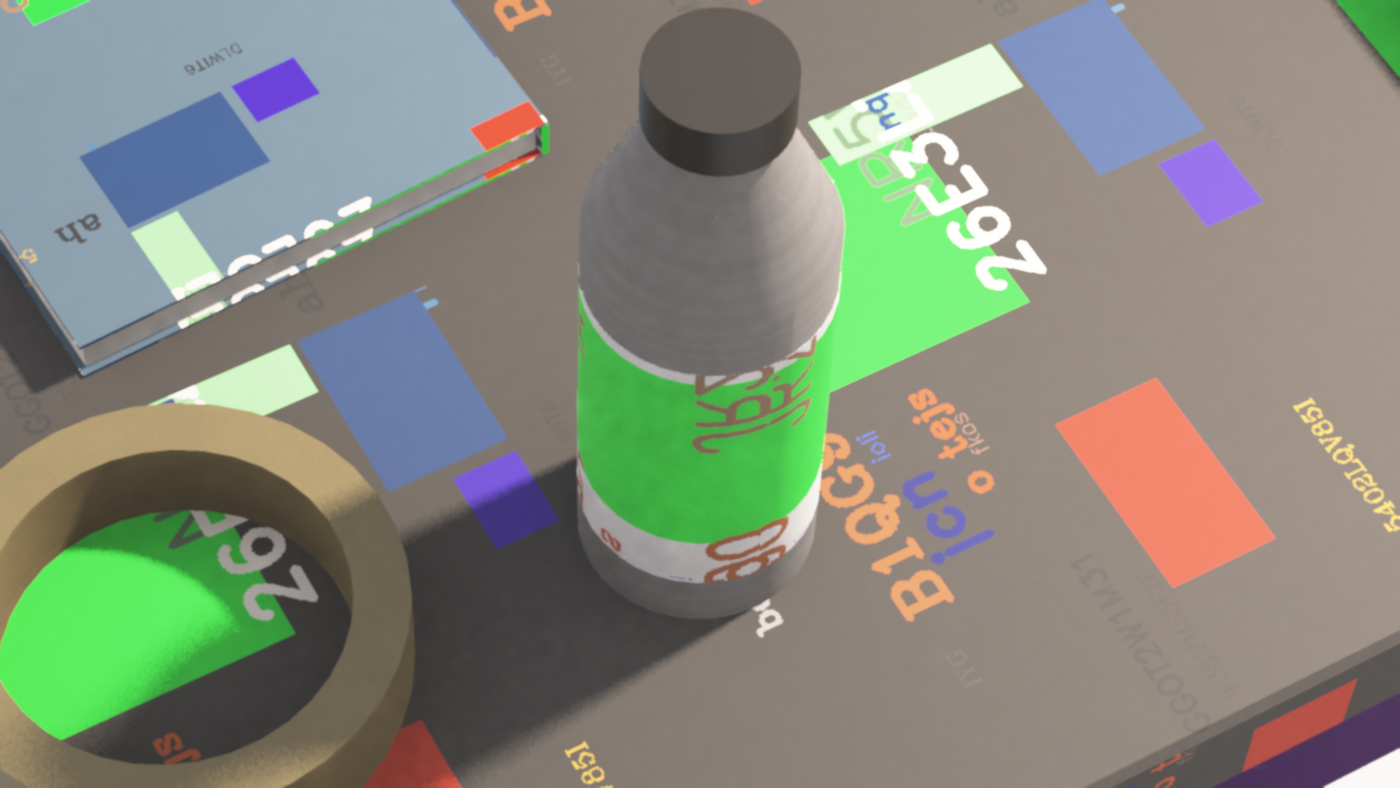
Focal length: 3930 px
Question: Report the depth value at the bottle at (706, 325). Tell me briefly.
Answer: Roughly 75.2 cm.

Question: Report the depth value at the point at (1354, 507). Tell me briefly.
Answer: Roughly 86.3 cm.

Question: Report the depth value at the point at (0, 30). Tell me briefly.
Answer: Roughly 91.2 cm.

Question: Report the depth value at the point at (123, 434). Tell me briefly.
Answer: Roughly 83.6 cm.

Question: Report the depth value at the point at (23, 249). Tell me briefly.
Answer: Roughly 87.7 cm.

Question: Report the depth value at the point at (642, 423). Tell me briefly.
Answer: Roughly 78.6 cm.

